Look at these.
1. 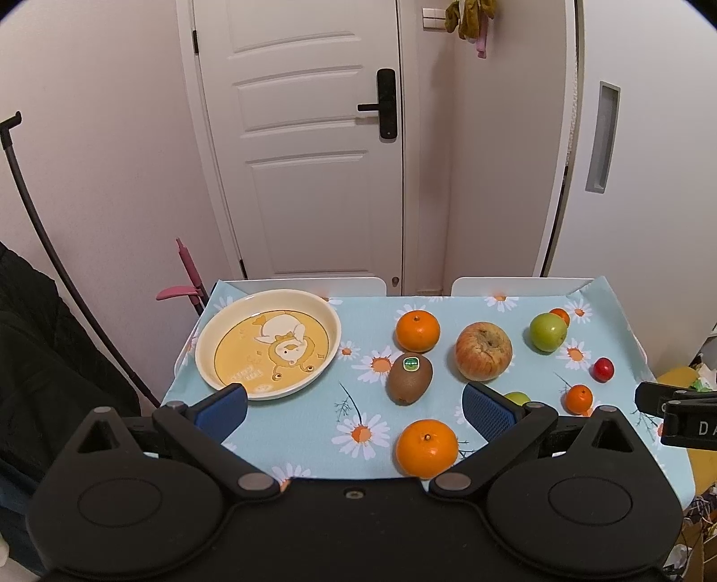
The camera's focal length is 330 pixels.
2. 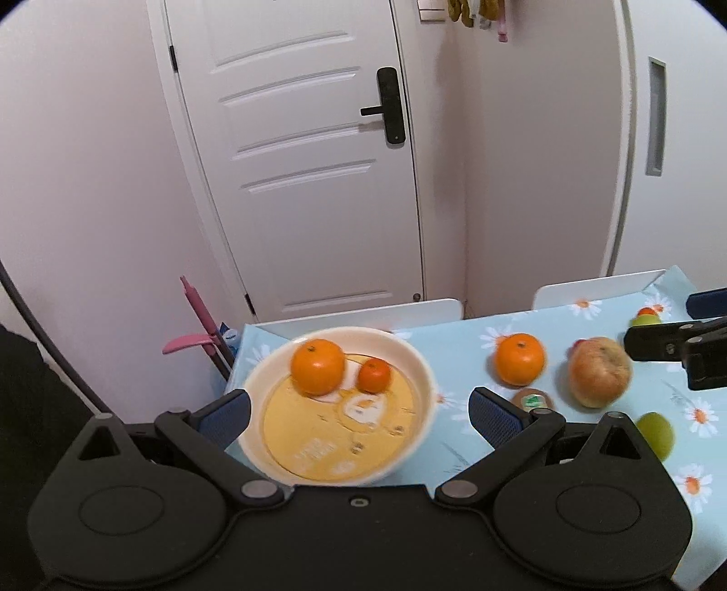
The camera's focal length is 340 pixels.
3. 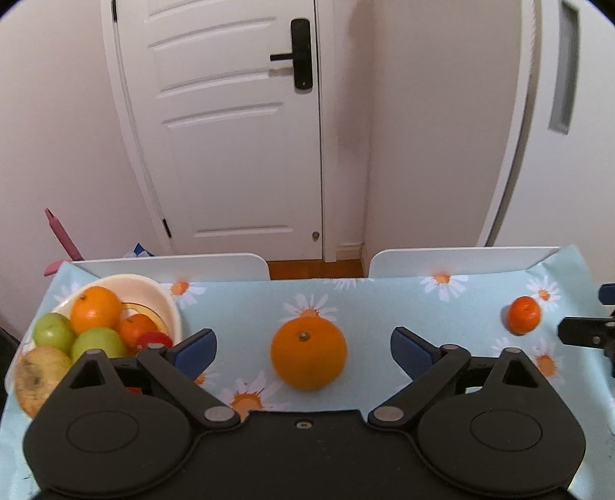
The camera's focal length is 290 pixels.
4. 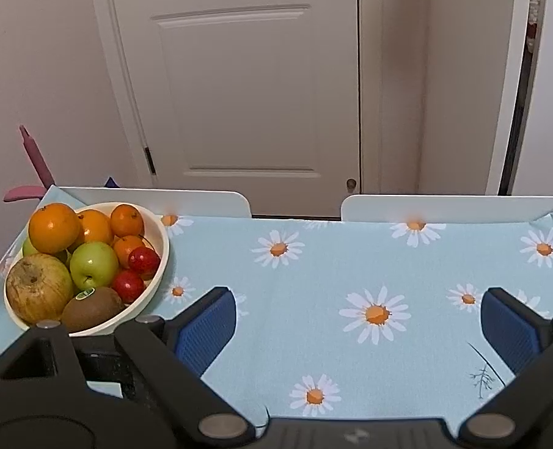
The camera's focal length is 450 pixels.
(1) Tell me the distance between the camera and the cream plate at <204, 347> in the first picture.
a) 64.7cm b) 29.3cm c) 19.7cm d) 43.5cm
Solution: d) 43.5cm
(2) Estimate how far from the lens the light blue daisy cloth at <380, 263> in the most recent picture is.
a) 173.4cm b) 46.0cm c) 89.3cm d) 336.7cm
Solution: b) 46.0cm
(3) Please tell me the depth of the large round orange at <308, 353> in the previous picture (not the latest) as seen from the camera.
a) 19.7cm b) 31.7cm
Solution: a) 19.7cm
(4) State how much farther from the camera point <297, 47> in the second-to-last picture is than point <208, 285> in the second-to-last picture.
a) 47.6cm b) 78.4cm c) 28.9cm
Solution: a) 47.6cm
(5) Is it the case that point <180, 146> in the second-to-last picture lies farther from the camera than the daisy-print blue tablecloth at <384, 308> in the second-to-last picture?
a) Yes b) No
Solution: a) Yes
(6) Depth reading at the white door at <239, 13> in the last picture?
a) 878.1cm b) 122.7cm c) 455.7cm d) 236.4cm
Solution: b) 122.7cm
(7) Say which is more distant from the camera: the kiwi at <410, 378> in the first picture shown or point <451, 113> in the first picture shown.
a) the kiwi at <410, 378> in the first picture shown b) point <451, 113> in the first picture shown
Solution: b) point <451, 113> in the first picture shown
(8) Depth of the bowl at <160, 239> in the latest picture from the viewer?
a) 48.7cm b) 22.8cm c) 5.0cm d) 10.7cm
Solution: a) 48.7cm
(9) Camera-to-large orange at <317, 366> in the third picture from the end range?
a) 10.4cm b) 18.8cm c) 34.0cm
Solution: c) 34.0cm
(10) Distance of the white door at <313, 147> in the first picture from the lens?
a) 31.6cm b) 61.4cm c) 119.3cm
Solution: c) 119.3cm
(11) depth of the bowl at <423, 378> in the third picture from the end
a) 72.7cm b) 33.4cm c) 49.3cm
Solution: b) 33.4cm
